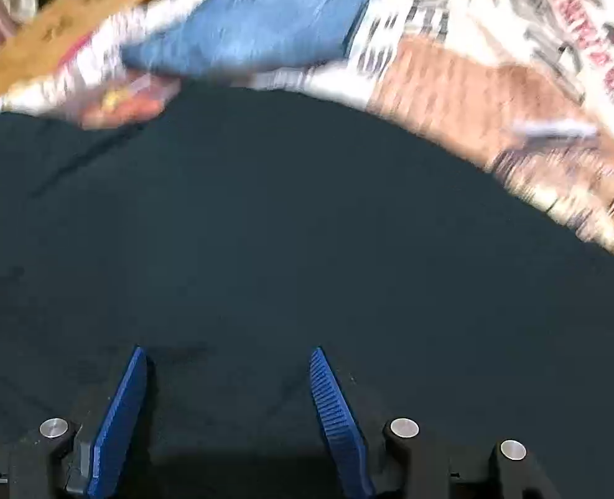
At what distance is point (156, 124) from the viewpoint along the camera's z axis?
229 millimetres

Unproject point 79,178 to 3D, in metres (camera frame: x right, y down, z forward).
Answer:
(-0.145, -0.048, 0.215)

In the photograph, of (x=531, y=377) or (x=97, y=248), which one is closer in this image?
(x=531, y=377)

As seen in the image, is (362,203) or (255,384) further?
(362,203)

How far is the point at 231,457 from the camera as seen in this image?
0.106 m

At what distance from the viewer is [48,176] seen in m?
0.230

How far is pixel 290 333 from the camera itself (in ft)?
0.447

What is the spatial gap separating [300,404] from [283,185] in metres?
0.100

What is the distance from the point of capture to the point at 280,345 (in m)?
0.133

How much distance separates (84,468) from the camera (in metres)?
0.055

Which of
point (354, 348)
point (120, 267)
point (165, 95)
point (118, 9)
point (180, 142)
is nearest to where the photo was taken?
point (354, 348)

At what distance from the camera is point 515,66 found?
25.9 cm

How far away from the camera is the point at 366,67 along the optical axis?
0.284 m

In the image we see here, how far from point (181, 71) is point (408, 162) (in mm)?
278

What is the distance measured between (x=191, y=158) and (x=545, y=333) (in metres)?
0.193

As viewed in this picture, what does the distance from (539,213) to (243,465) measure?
0.176 metres

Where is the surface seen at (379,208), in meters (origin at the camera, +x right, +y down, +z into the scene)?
(0.033, -0.018, 0.169)

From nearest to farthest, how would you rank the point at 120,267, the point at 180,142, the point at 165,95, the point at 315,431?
the point at 315,431 < the point at 120,267 < the point at 180,142 < the point at 165,95

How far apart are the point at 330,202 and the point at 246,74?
0.224m

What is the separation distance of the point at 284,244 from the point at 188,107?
0.130m

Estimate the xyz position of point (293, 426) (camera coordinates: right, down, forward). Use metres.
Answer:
(-0.003, 0.056, 0.114)

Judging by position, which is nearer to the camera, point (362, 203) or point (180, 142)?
point (362, 203)

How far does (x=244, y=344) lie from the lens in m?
0.133
